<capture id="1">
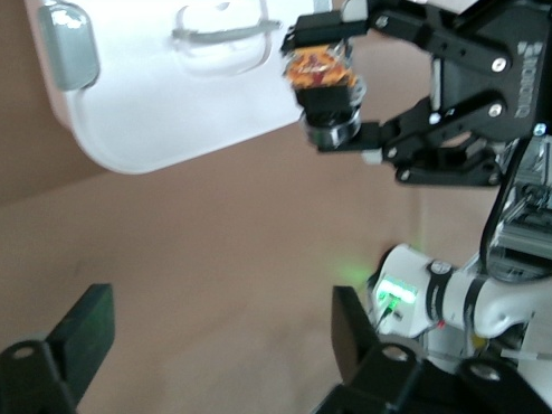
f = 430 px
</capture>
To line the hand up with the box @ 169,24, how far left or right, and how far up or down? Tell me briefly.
Relative to where the gripper currently aims, the box @ 169,24 lies 0.063m left and 0.156m up.

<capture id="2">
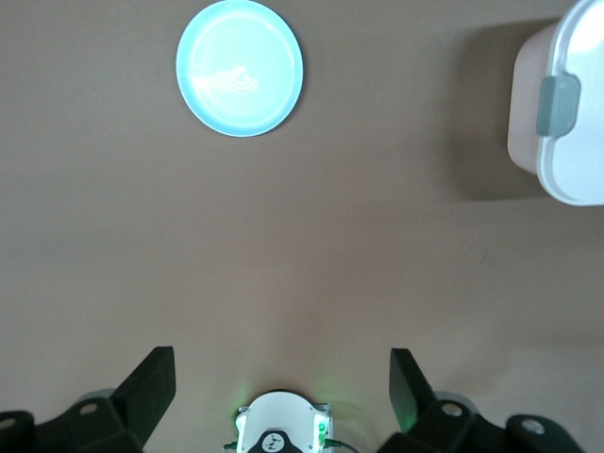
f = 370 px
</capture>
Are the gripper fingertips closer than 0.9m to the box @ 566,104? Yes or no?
yes

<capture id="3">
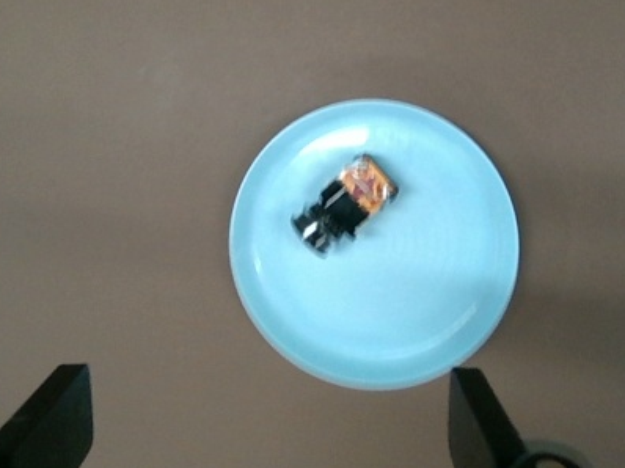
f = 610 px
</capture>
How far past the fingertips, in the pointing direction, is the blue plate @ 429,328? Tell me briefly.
Looking down the gripper's axis, the fingertips are behind the blue plate @ 429,328 by 0.228m.

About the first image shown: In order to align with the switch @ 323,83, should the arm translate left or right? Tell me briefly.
Aligning the TCP with the switch @ 323,83 requires a shift to the right.

